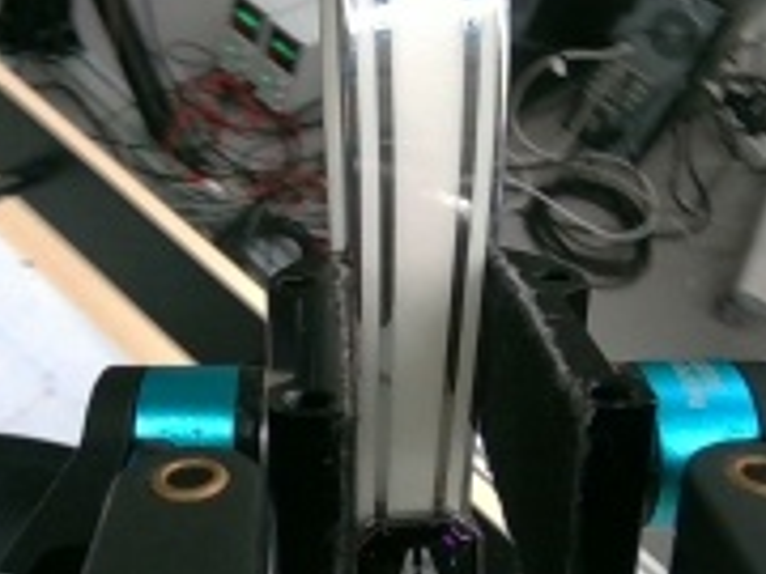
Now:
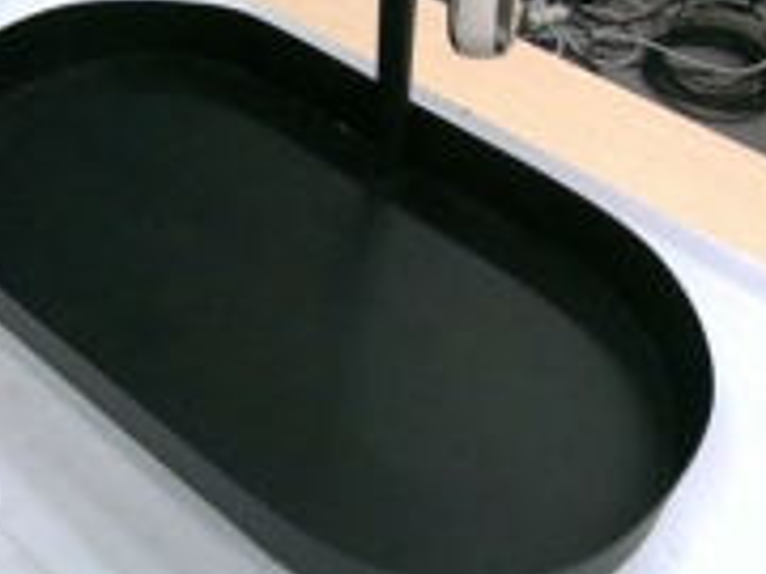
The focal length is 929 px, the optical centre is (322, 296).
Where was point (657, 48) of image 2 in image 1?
[543, 199]
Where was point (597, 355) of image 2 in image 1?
out of view
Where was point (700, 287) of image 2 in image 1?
out of view
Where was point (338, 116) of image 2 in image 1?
out of view
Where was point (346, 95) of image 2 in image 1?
out of view
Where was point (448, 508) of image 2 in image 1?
out of view
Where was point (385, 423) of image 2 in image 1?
out of view
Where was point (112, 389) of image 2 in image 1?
out of view
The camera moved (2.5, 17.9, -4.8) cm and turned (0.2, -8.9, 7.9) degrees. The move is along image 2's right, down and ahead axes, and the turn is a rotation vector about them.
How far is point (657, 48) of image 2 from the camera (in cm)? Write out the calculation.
Same point in image 1: (543, 199)
Lens distortion: small
Corrected for the turn = (543, 199) rotated by (-0.2, 8.9, -7.9) degrees = (686, 156)
Disparity in y = 156 - 48 = 108 px
Pixels from centre = 156 - 296 = -140 px
Depth = (focal length * move down - pixels from centre * move ahead) / disparity = (929 * 17.9 - (-140) * (-4.8)) / 108 = (16629.1 - 672) / 108 = 15957.1 / 108 = 147.8 cm
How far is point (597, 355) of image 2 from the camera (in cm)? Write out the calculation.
Same point in image 1: out of view, so can't triangulate
Depth by eye: about 30.0 cm
